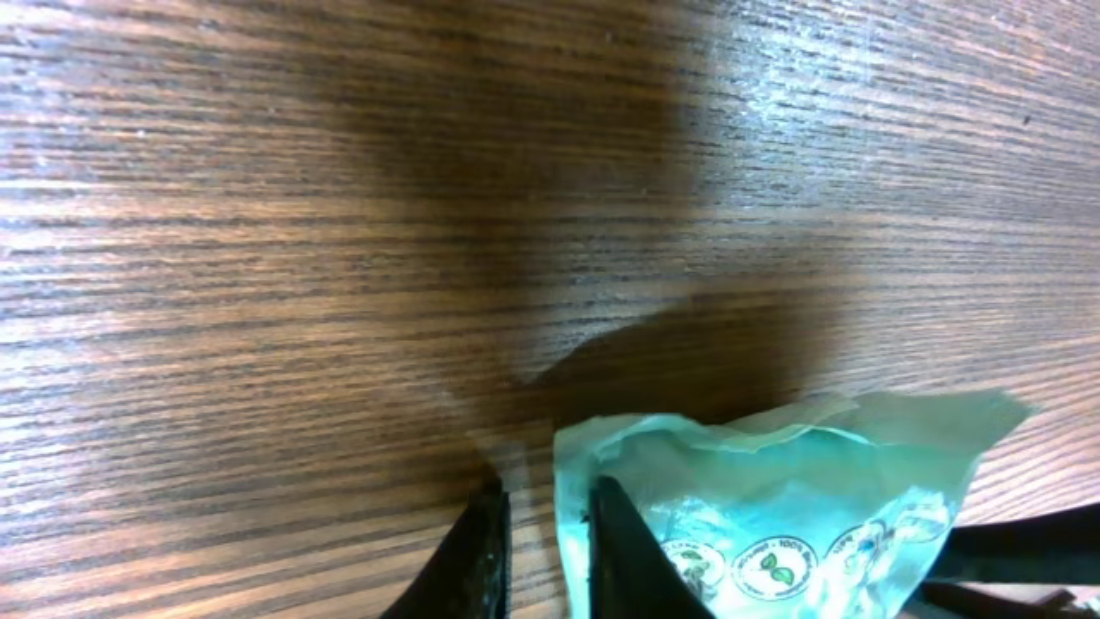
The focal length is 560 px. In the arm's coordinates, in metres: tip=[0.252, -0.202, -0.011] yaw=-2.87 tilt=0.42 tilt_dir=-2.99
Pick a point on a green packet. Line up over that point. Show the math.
Green packet: at (796, 499)
Going straight down, the gripper lands at: (541, 501)
Error right in the picture ≈ 0.038 m
Error up in the picture ≈ 0.004 m
Picture right, in the arm's axes = (cos(yaw), sin(yaw)) = (cos(-2.87), sin(-2.87)) = (-0.963, -0.268)
Picture up, in the arm's axes = (-sin(yaw), cos(yaw)) = (0.268, -0.963)
Move = error right × picture right + error up × picture up = 0.038 × (-0.963, -0.268) + 0.004 × (0.268, -0.963) = (-0.036, -0.014) m
Target = tip + move = (0.252, -0.202) + (-0.036, -0.014) = (0.216, -0.216) m
Distance to move = √((-0.036)² + (-0.014)²) = 0.039 m
Already lined up (within 0.02 m)? 0.039 ≥ 0.02, so no
